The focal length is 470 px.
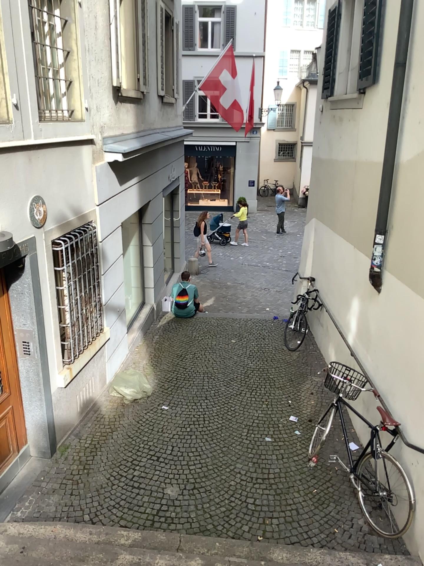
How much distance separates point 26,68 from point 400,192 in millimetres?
3401

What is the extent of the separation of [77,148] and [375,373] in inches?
146

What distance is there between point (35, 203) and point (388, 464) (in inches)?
151

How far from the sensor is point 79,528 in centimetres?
380

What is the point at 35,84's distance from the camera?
14.7 ft

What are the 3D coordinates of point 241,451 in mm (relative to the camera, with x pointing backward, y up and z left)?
(-4996, -1855, -316)

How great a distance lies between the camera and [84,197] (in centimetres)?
495

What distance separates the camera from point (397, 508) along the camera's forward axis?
3955mm

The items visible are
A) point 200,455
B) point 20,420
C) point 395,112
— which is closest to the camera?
point 395,112

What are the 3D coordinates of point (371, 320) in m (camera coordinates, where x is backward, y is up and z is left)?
(-4.80, -0.45, -1.64)

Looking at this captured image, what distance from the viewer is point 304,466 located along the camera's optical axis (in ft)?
15.7

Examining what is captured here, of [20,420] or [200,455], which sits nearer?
[20,420]

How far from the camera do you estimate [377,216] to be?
4.60 metres

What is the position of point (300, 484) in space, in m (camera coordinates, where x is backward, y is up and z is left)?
(-4.51, -1.99, -0.86)

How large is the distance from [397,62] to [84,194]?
3.28 m

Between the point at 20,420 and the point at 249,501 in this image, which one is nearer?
the point at 249,501

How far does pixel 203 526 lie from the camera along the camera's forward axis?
12.8ft

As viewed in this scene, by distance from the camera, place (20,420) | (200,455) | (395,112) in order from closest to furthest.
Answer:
1. (395,112)
2. (20,420)
3. (200,455)

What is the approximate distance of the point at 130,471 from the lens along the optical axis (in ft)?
15.3

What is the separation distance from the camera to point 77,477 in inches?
179

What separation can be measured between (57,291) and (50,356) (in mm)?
619

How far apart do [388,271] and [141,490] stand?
3.15 meters
